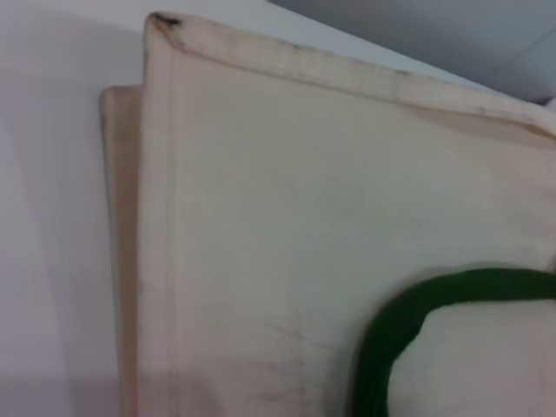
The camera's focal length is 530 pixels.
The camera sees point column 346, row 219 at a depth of 29.6 centimeters.
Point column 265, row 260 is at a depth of 26.6 centimeters.
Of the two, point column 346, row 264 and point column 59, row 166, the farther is point column 346, row 264.
